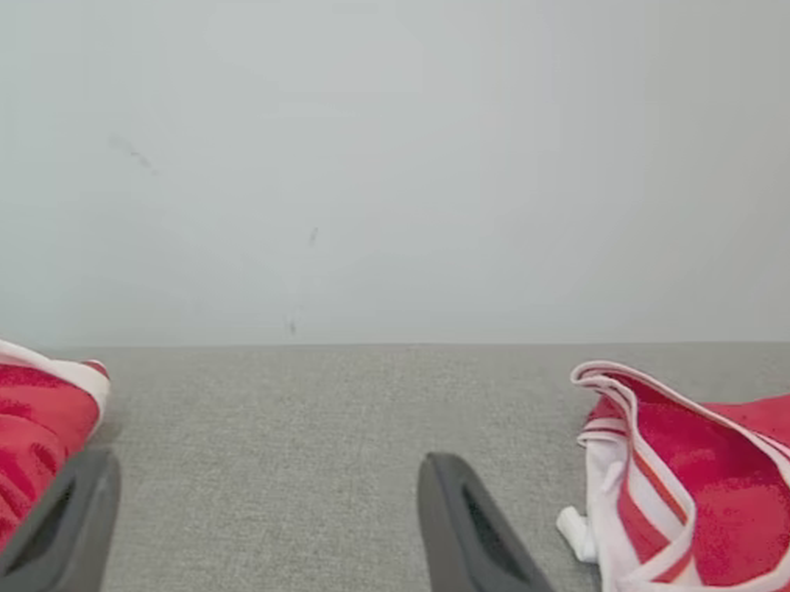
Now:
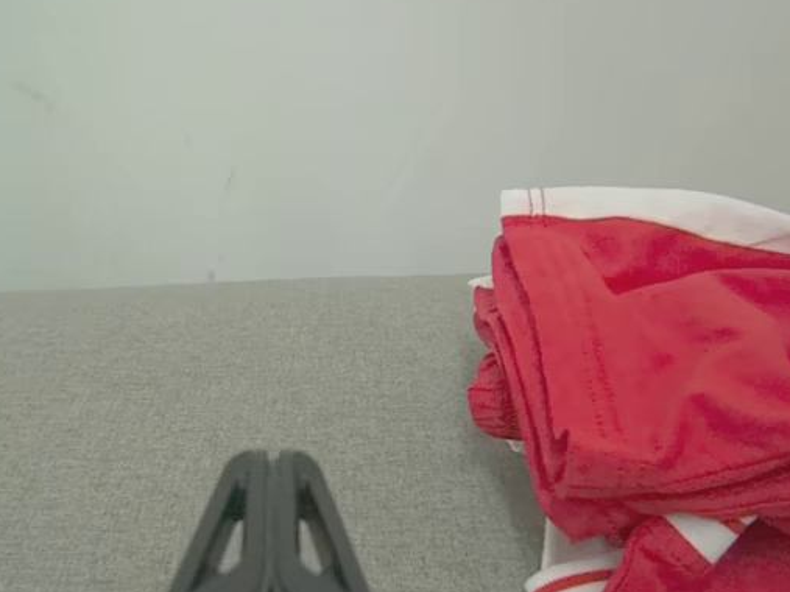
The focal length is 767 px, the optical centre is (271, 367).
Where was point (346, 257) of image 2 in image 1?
[428, 310]
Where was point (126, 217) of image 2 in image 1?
[210, 265]
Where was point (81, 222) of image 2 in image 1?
[167, 269]
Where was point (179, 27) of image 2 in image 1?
[267, 83]
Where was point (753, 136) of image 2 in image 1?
out of view
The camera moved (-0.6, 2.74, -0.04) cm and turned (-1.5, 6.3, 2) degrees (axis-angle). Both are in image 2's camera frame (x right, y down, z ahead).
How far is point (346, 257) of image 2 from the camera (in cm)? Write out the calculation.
In image 1: (428, 310)
Lens distortion: small
Corrected for the turn = (428, 310) rotated by (1.5, -6.3, -2) degrees = (340, 287)
Disparity in y = 287 - 257 = 30 px
Pixels from centre = 287 - 367 = -80 px
Depth = (focal length × move down - pixels from centre × move ahead) / disparity = (767 × 2.74 - (-80) × (-0.04)) / 30 = (2101.58 - 3.2) / 30 = 2098.38 / 30 = 69.9 cm
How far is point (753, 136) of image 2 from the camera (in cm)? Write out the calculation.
In image 1: out of view, so can't triangulate
Depth ≈ 62.6 cm
